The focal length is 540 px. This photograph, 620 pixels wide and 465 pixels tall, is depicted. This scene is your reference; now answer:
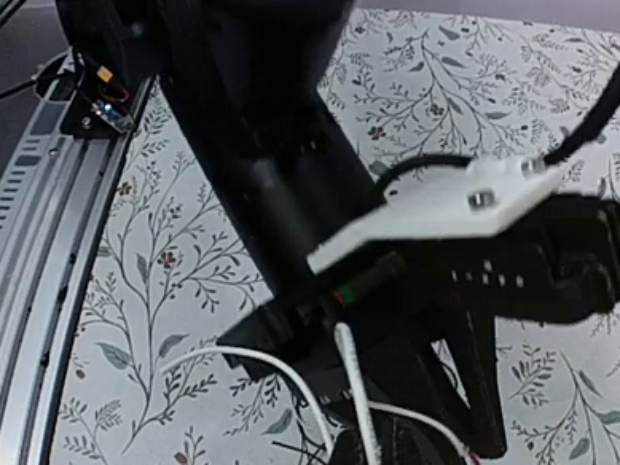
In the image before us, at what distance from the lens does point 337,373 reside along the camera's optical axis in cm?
17.6

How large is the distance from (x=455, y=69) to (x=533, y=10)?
0.241 m

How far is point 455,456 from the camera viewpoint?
0.183 meters

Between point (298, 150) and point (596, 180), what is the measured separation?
42.5 centimetres

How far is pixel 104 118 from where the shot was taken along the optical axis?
523mm

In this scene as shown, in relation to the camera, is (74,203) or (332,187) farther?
(74,203)

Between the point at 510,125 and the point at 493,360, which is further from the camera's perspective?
the point at 510,125

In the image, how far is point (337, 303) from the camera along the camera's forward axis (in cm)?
16.6

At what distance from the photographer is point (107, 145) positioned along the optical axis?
52.3cm

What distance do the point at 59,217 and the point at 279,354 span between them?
376 millimetres

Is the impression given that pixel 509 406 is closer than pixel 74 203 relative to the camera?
Yes

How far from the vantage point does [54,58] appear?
0.607 meters

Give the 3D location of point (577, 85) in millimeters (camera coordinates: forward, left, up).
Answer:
(581, -322, 174)

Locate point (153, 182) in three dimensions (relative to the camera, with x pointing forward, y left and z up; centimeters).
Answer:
(49.6, 14.7, 4.5)

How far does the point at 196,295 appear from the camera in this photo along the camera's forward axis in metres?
0.432

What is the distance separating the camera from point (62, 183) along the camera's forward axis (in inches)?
19.45

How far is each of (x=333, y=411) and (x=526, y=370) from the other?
0.804 ft

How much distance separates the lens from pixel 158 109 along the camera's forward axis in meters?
0.554

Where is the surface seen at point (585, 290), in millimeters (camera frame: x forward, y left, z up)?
(109, -60, -14)

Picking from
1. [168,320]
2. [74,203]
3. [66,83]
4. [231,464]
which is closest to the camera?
[231,464]

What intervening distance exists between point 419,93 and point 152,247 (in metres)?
0.324

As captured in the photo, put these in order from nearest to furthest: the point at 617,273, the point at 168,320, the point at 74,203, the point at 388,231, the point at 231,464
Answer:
1. the point at 617,273
2. the point at 388,231
3. the point at 231,464
4. the point at 168,320
5. the point at 74,203

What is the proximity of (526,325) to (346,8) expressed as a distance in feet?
1.154
